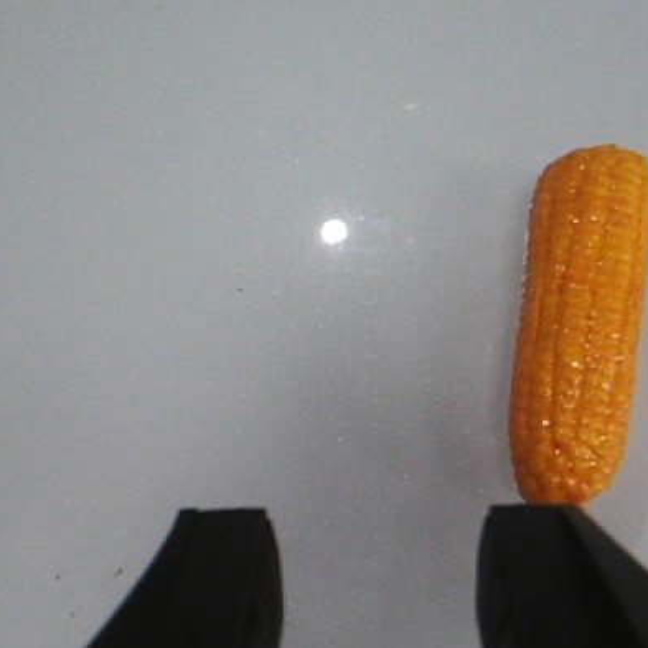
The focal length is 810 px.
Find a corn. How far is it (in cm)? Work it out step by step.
Position in the image: (592, 218)
Opposite edges: (522, 318), (640, 331)
Apparent size = sqrt((640 - 522)**2 + (331 - 318)**2) = 119 px
True size ~ 3.8 cm
Depth = focal length * true size / apparent size = 810 * 3.8 / 119 = 25.9 cm
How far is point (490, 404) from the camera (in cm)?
30.2
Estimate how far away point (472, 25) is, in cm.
37.3
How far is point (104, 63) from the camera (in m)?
0.40
